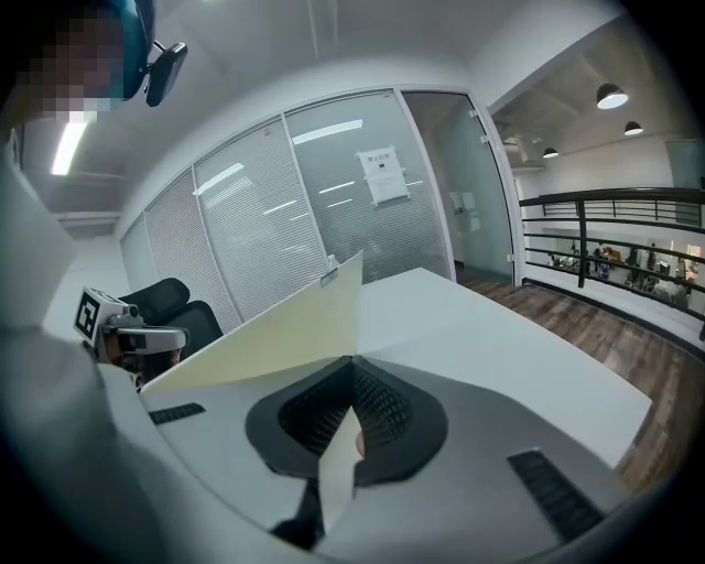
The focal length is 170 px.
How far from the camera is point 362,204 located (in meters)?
1.318

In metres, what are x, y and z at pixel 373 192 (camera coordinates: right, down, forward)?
(0.180, -0.714, 1.288)

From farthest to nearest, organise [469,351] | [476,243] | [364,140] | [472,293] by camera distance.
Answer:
1. [476,243]
2. [364,140]
3. [472,293]
4. [469,351]

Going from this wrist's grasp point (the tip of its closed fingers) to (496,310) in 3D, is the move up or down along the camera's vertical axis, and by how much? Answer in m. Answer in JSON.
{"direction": "down", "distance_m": 0.032}

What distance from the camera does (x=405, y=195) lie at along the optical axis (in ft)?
4.256

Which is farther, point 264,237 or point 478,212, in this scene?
point 478,212

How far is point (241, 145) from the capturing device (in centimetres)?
115.4

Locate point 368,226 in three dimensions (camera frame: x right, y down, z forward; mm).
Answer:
(136, -437, 1359)

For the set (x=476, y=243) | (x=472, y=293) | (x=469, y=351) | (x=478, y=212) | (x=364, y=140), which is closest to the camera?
(x=469, y=351)

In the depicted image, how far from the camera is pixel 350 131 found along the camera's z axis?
1172 mm

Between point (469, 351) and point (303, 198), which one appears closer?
point (469, 351)

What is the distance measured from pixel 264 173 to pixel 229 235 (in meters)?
0.648

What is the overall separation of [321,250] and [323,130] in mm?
1076

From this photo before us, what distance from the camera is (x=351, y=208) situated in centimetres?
132.5

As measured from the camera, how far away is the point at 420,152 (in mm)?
1208

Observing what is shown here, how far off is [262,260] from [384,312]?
4.126ft

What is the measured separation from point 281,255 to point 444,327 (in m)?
1.351

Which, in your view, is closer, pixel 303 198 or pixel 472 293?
pixel 472 293

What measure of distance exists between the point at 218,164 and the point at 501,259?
10.728 feet

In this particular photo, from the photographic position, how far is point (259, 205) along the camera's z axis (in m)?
1.290

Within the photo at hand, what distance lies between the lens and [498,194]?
1351mm

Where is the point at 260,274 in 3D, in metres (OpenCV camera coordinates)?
(-0.835, -0.035, 1.418)

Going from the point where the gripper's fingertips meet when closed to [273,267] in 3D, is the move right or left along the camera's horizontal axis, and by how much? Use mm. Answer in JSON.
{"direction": "left", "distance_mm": 688}

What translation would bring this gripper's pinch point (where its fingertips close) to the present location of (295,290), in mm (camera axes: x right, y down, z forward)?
(-497, 51, 1346)

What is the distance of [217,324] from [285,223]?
952 millimetres

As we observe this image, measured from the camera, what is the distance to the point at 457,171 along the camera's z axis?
5.170 ft

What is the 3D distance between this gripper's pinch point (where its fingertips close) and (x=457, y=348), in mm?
326
